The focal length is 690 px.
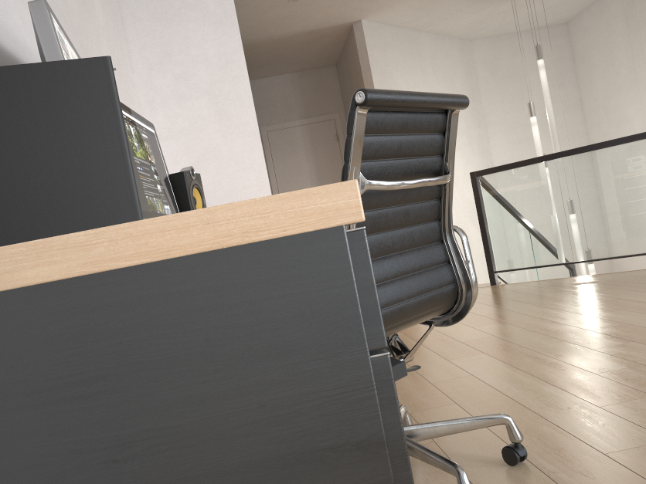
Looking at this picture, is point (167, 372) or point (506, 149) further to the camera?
point (506, 149)

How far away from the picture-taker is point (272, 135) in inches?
325

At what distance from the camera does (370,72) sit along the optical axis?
6.75 m

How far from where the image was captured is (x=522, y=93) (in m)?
8.53

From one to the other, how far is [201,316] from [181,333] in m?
0.03

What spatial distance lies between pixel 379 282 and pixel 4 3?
1117 mm

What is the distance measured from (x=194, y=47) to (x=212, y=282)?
3221 mm

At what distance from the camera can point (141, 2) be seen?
361 centimetres

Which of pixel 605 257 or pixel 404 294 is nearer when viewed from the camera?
pixel 404 294

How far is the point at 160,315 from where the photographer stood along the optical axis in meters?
0.65

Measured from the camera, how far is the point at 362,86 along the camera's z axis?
6.91 meters

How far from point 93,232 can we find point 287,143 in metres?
7.71

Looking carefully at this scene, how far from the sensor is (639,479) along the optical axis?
1.62m

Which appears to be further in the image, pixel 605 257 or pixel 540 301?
pixel 605 257

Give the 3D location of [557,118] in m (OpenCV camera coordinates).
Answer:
(2.87, -1.51, 8.56)

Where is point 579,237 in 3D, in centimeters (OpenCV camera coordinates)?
(203, -4, 551)

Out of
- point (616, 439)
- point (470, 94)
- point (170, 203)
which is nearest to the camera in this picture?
point (616, 439)

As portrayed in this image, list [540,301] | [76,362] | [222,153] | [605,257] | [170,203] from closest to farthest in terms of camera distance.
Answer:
[76,362], [170,203], [222,153], [540,301], [605,257]

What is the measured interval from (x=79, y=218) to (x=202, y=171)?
253cm

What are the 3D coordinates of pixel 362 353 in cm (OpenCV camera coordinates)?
(4, 11, 67)

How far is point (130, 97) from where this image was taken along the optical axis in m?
3.36

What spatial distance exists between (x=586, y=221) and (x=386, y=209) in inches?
168

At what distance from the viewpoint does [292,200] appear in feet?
2.17
